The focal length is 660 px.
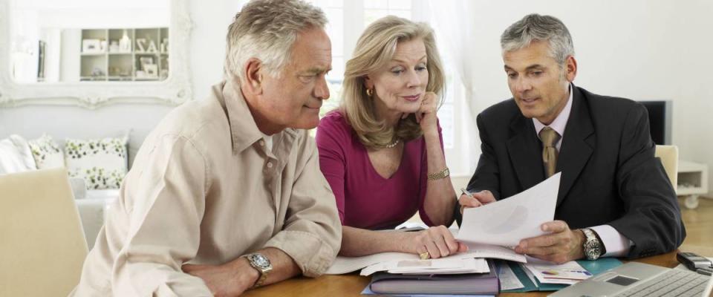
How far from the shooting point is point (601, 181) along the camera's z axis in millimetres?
1791

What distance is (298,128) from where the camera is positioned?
1.40 m

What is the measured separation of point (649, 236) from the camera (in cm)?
148

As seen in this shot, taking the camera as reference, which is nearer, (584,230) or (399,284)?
(399,284)

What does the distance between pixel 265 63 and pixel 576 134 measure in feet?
3.13

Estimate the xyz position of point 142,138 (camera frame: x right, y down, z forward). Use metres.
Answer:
(-1.93, -0.09, 5.95)

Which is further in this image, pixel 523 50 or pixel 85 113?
pixel 85 113

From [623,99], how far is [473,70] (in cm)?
437

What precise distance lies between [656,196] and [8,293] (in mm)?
1492

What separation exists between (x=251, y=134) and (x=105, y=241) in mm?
365

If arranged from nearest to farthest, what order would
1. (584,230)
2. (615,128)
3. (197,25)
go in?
(584,230), (615,128), (197,25)

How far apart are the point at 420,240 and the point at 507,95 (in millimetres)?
4930

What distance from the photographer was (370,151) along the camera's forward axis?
6.77 ft

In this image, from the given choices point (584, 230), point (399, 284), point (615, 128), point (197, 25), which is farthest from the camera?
point (197, 25)

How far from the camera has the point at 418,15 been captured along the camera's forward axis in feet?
19.7

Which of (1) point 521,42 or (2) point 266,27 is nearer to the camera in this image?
(2) point 266,27

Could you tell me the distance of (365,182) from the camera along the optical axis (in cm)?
202

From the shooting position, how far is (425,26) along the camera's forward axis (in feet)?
6.70

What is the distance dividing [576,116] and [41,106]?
5.43 meters

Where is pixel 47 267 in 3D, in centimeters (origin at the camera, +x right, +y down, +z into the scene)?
(-68, 26, 144)

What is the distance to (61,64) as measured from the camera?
6.04 m

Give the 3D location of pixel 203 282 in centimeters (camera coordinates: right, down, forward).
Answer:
(-26, 22, 110)

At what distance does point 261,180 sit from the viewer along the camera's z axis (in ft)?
4.50
